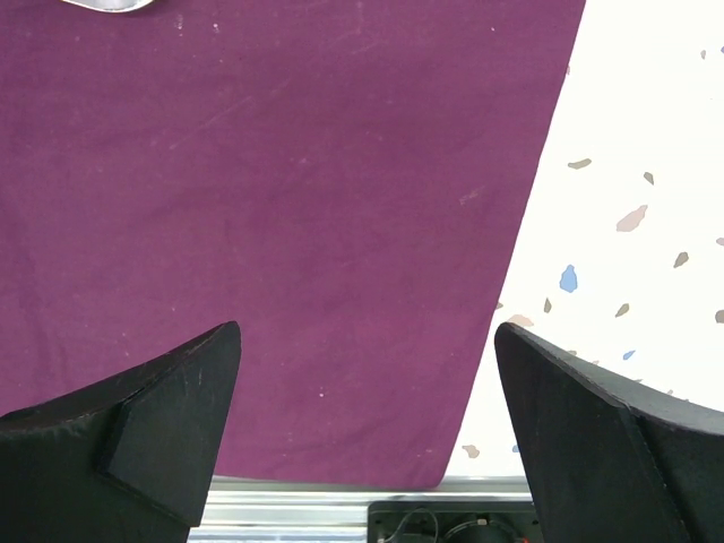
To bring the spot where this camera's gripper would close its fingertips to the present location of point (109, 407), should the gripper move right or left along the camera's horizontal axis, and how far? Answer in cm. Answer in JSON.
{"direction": "left", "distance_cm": 4.5}

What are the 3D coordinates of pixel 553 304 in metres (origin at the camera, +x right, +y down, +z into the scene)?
(0.126, 0.018, 0.307)

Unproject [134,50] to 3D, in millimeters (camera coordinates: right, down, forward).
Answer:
(-126, -121, 234)

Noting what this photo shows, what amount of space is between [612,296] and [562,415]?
0.242 m

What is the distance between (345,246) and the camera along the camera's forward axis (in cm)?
28.5

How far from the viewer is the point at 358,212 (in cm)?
27.5

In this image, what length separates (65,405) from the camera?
80mm

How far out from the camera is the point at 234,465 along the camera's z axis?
371 mm

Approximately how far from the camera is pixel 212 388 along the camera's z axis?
123 mm

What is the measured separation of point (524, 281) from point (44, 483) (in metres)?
0.281

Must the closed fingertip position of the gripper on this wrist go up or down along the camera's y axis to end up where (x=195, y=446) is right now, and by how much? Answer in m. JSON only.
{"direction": "down", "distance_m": 0.024}

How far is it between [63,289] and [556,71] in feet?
1.101

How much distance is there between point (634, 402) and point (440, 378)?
10.21 inches

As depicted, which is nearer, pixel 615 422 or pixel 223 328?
pixel 615 422

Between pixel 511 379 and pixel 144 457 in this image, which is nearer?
pixel 144 457

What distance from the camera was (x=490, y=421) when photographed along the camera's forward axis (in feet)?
1.161

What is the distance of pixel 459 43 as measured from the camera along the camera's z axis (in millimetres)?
235

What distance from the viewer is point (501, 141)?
0.845 ft

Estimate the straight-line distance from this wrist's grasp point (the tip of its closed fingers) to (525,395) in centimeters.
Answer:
5.4

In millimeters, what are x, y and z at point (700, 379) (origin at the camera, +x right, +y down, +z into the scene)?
(254, 78, 339)

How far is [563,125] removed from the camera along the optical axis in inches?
9.99

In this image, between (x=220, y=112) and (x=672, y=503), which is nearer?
(x=672, y=503)

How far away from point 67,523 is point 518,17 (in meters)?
0.268

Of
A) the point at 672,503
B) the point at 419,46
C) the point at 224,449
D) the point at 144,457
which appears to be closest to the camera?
the point at 672,503

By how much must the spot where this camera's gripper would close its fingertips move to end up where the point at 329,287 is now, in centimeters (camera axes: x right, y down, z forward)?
(-2.6, -1.2, 14.9)

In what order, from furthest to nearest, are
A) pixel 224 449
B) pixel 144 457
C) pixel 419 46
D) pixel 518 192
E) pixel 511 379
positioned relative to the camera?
pixel 224 449
pixel 518 192
pixel 419 46
pixel 511 379
pixel 144 457

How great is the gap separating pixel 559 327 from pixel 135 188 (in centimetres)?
29.5
